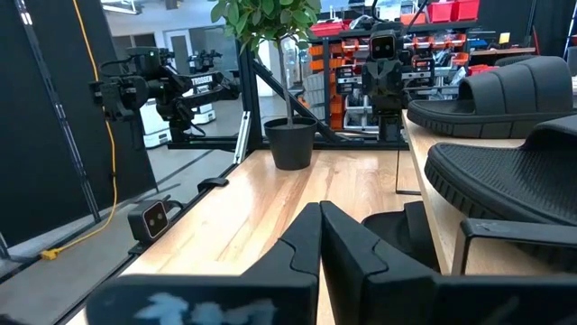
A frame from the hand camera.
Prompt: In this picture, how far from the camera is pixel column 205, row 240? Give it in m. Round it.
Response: 0.41 m

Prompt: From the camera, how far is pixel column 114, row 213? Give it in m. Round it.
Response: 2.26 m

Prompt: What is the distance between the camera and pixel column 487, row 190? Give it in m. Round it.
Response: 0.15 m

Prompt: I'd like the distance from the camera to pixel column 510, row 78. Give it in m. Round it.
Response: 0.28 m

